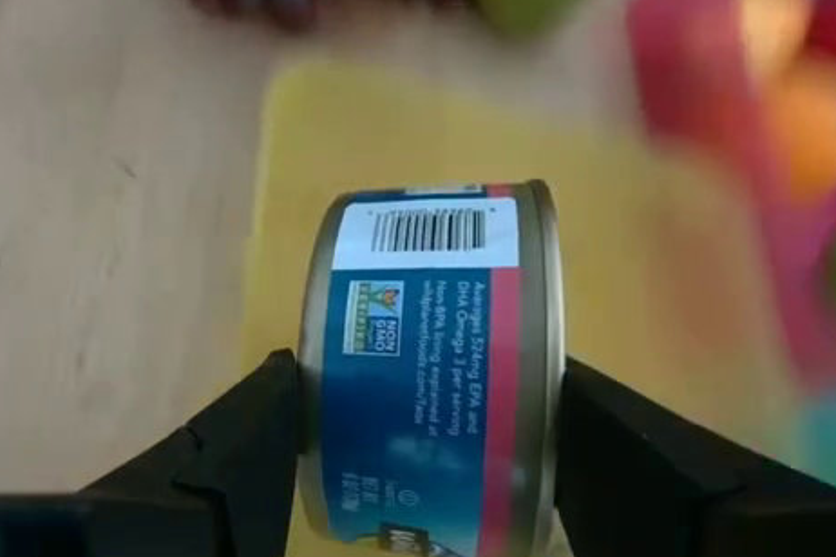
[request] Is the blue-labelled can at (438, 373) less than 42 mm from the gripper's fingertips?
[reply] Yes
